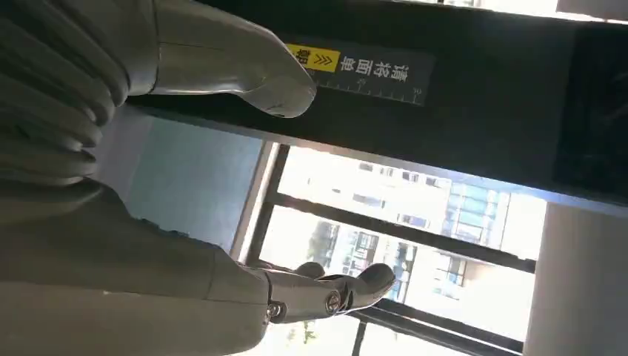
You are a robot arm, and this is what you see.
Which is closer to where the photo was taken from, pixel (224, 198) or pixel (579, 199)?
pixel (579, 199)

I need to know which is nearer the camera, pixel (575, 309) or pixel (335, 108).
pixel (335, 108)

What's the depth to pixel (567, 47)?
about 254 mm

Pixel (224, 198) is how far from pixel (569, 43)?
about 551 mm

